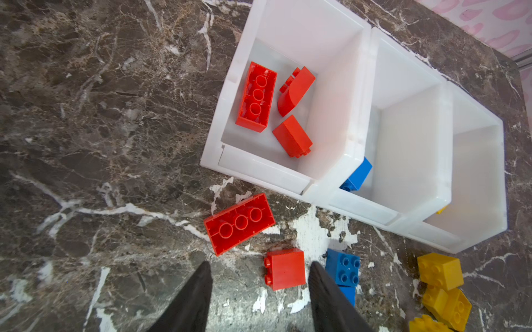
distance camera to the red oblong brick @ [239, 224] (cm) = 18.3
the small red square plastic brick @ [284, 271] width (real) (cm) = 4.2
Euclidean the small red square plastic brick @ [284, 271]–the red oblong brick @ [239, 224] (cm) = 6.9
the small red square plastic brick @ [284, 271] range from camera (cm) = 19.5
